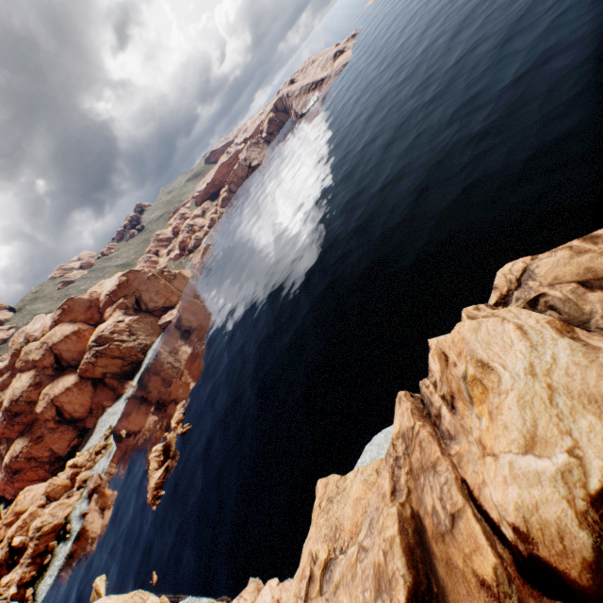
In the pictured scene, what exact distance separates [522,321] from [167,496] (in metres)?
52.4

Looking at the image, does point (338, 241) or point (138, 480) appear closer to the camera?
point (338, 241)

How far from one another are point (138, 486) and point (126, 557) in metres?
11.0

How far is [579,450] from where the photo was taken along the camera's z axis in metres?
5.87

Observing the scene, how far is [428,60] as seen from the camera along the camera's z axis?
62.2 m

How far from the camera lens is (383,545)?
31.6ft

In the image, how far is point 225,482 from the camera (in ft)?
120

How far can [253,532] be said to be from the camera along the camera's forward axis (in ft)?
96.8

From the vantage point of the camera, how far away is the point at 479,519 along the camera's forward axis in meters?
7.23

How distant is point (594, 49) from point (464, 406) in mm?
44748

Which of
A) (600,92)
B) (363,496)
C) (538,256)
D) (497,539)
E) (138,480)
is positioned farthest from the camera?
(138,480)

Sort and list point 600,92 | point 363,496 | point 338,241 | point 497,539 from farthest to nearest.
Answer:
point 338,241
point 600,92
point 363,496
point 497,539

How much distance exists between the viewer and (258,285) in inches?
2461

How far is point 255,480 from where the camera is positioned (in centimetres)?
3303

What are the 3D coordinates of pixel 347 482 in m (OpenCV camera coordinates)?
(3.66, 14.53, 24.16)

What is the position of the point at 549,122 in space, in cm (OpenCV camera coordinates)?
(2518, -1820, 3058)

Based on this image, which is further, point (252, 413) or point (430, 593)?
point (252, 413)

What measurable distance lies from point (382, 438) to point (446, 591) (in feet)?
57.6

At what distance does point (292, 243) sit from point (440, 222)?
3288 centimetres

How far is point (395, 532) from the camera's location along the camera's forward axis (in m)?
9.55

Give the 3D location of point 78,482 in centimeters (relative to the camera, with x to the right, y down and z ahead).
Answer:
(-5113, 4162, 6919)

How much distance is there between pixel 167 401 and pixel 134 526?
22410 millimetres

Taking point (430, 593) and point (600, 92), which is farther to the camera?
point (600, 92)
